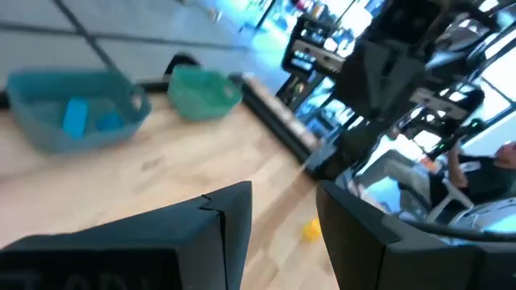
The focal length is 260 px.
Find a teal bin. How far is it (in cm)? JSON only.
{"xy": [201, 83], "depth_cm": 60.7}
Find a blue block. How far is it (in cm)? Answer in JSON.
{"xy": [76, 113], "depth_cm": 36.5}
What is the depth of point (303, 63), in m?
0.27
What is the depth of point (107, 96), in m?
0.42
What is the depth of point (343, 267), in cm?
8.0
